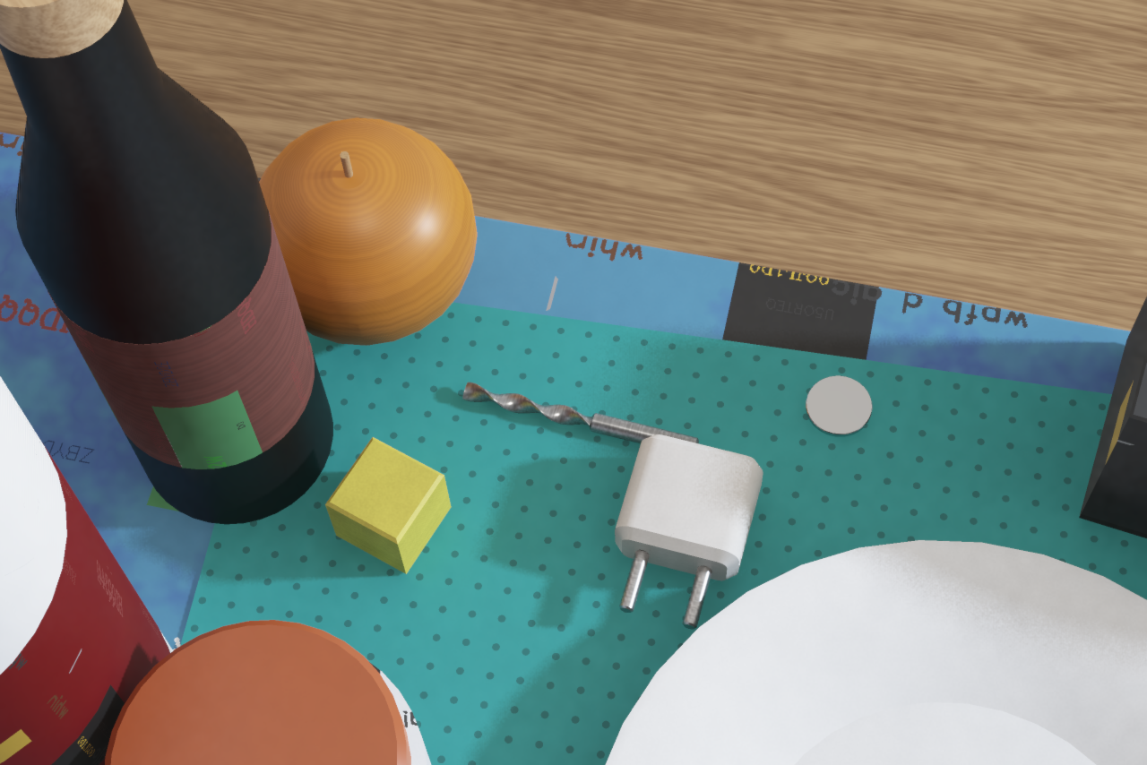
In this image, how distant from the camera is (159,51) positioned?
182.1 cm

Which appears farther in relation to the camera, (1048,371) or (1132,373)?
(1048,371)

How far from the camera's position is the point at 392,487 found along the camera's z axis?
1.877ft

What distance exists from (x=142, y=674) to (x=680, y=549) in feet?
0.53

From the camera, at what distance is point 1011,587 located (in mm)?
562

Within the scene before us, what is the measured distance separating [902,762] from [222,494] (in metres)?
0.21

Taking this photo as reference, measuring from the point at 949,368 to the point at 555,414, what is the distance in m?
0.12

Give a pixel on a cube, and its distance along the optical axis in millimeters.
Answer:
[389, 504], 570 millimeters

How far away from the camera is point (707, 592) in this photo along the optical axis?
58.1 centimetres

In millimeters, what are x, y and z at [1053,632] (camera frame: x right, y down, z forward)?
(137, 71, 558)

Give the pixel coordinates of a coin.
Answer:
[839,406]

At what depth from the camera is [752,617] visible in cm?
55.8

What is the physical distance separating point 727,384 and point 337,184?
13.7cm

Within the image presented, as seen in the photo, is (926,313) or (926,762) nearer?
(926,762)

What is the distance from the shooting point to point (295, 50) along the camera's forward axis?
1.82m

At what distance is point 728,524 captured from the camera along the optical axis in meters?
0.57

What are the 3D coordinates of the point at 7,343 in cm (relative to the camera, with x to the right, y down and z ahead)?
(-18.2, -1.3, 62.9)

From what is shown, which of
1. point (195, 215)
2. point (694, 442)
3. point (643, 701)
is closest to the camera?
point (195, 215)

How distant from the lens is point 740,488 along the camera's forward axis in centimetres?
57.5
